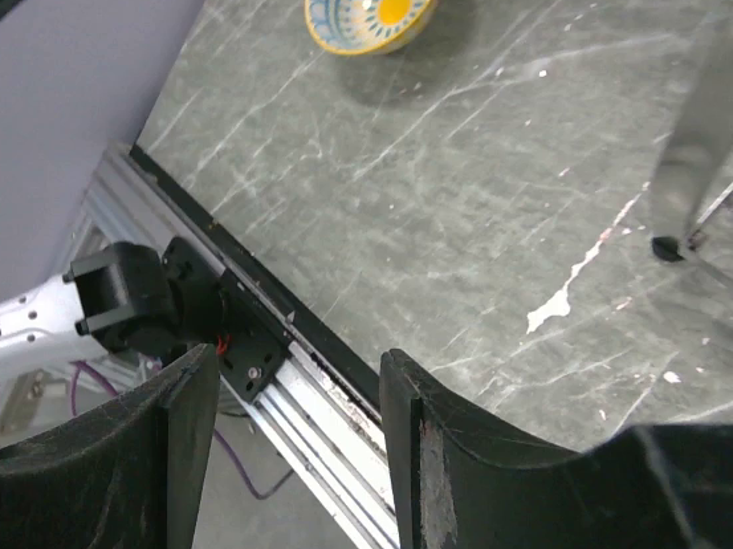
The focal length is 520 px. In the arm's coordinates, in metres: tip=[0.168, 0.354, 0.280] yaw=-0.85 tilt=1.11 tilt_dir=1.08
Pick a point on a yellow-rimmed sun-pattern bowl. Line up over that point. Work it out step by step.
Yellow-rimmed sun-pattern bowl: at (354, 16)
Going straight down, the gripper lands at: (533, 355)
Offset right in the image ≈ -0.133 m
Offset up in the image ≈ 0.296 m
Image right, in the arm's axes = (cos(yaw), sin(yaw)) = (cos(-0.85), sin(-0.85)) = (0.660, -0.751)
Image up, in the arm's axes = (-sin(yaw), cos(yaw)) = (0.751, 0.660)
Move = offset right × image right + offset up × image up = -0.133 × (0.660, -0.751) + 0.296 × (0.751, 0.660) = (0.135, 0.295) m
New position = tip + move = (0.168, 0.354) + (0.135, 0.295) = (0.303, 0.649) m
Length of the move = √(0.135² + 0.295²) = 0.324 m
Already lined up (within 0.02 m)? 0.324 ≥ 0.02, so no
